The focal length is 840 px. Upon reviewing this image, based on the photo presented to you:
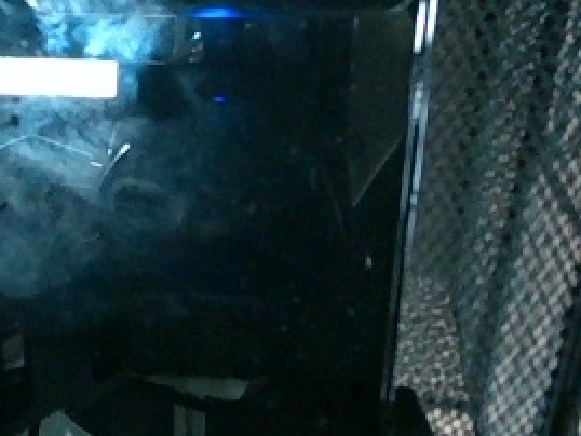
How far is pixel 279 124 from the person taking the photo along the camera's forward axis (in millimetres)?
124

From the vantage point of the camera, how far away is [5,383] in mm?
137

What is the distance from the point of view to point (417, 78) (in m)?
0.123

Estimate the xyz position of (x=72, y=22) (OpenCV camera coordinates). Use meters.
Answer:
(-0.032, -0.028, 0.118)

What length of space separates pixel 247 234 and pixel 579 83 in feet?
0.329

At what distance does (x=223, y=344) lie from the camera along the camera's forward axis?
0.136 meters

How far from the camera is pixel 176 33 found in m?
0.119

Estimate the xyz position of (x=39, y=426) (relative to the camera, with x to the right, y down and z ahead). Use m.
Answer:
(-0.041, 0.034, 0.139)

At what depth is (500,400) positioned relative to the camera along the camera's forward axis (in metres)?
0.255

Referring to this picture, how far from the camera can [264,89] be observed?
0.122 meters

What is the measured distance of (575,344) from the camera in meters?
0.194

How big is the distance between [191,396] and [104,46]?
5.8cm

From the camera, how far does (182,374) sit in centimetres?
13.7

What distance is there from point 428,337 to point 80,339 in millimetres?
210

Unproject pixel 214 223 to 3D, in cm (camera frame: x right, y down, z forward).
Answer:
(-1.2, 0.1, 12.9)

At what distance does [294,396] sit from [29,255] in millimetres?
48
